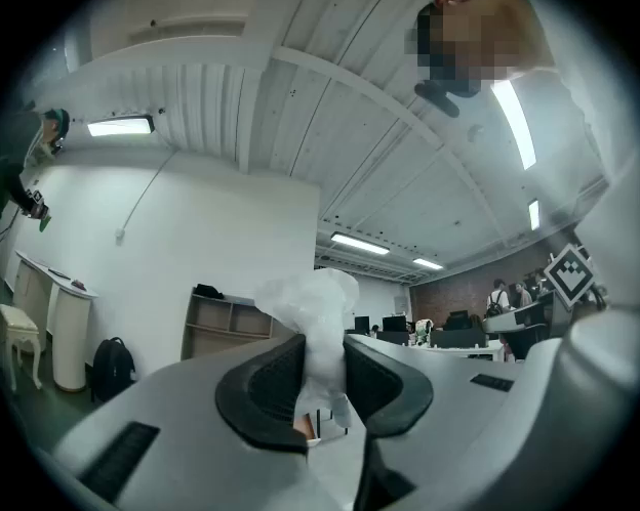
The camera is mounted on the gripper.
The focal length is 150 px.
2 feet — is the point at [457, 186] closer than that to the camera? True or false? -> false
is the point at [337, 296] nearer to camera compared to the point at [369, 178]
True or false? -> true
Quick one: depth of the point at [323, 140]? In feet, please. -> 4.6 feet
Taking depth into account, what's the distance between the point at [337, 296] and the point at [440, 181]? In feet, please. -> 8.0 feet
What's farther from the viewpoint: the point at [366, 368] or the point at [440, 181]? -> the point at [440, 181]
How far is the point at [405, 352] from me, looking through this camera? In feet, please. -> 0.2 feet
